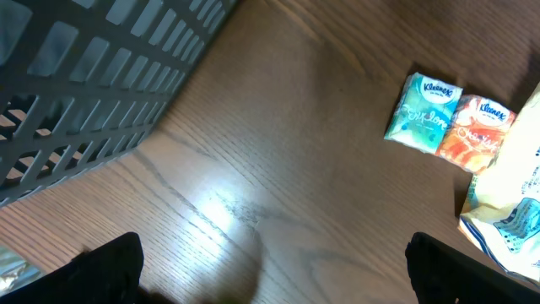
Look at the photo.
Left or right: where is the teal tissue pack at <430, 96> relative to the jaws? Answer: Right
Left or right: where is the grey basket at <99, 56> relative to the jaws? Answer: Left
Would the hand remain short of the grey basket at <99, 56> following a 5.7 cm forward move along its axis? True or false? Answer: True
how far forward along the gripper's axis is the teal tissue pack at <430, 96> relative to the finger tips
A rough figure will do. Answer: 0.21 m
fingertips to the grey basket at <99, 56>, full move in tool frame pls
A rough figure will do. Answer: Left by 0.10 m, then up by 0.05 m, then forward by 0.09 m
